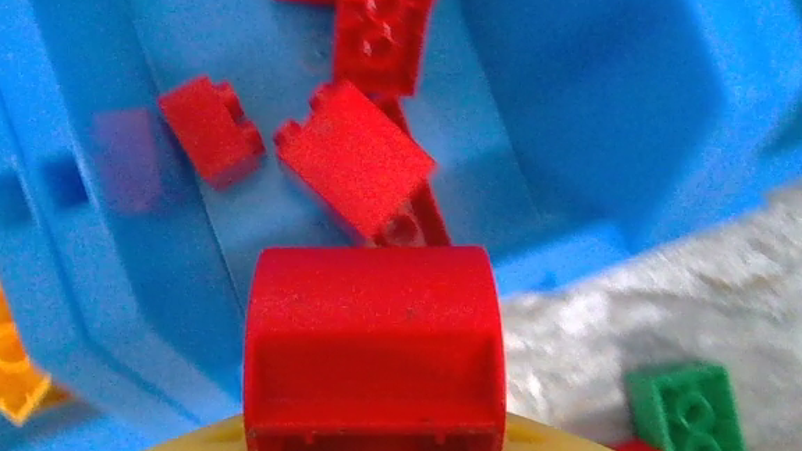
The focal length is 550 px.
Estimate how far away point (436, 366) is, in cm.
6.7
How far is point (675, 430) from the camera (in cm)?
21.2
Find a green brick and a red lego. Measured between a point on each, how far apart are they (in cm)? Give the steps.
Green brick: at (682, 401), depth ≈ 20.9 cm
Red lego: at (376, 355), depth ≈ 6.7 cm
Gap across the image ≈ 13.1 cm
Depth gap = 20.9 − 6.7 = 14.2 cm
Distance = √(gap across the image² + depth gap²) = √(13.1² + 14.2²) = 19.3 cm
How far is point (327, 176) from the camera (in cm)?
16.2
